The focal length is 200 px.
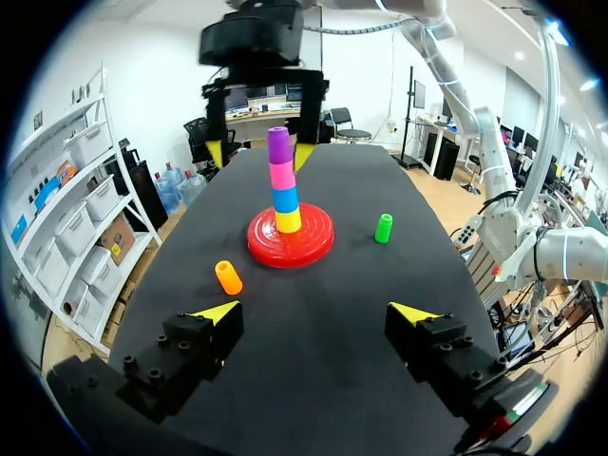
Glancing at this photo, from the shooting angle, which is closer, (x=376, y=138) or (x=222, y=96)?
(x=222, y=96)

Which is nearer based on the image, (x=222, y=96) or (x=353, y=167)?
(x=222, y=96)

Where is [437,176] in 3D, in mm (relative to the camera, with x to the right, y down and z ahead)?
(1752, -793, 2360)

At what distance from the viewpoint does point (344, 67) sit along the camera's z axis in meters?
2.376

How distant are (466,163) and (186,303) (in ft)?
14.098

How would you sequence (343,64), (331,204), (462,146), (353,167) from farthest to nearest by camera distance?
(462,146), (343,64), (353,167), (331,204)

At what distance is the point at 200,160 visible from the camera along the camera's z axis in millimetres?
1967

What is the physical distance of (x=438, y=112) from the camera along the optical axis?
2.605m

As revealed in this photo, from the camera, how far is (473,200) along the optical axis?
1.965 metres

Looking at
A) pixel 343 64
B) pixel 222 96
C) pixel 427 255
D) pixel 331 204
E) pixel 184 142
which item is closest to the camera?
pixel 222 96

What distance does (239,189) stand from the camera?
1.847ft

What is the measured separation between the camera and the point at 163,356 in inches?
1.80

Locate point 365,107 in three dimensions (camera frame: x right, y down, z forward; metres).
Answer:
(0.865, -2.079, 2.800)

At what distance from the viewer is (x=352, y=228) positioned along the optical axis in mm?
413

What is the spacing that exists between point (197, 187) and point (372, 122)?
114.57 inches

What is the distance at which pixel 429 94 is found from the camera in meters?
2.428

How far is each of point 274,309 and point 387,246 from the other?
9.33 inches

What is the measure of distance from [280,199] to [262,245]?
0.297 feet

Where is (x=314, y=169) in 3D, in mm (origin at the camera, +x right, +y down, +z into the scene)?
(5, -207, 638)

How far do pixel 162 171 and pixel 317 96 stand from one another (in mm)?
2545

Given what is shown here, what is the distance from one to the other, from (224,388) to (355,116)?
3.565m

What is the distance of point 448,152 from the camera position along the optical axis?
2.116 meters

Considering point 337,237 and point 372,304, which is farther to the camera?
point 337,237
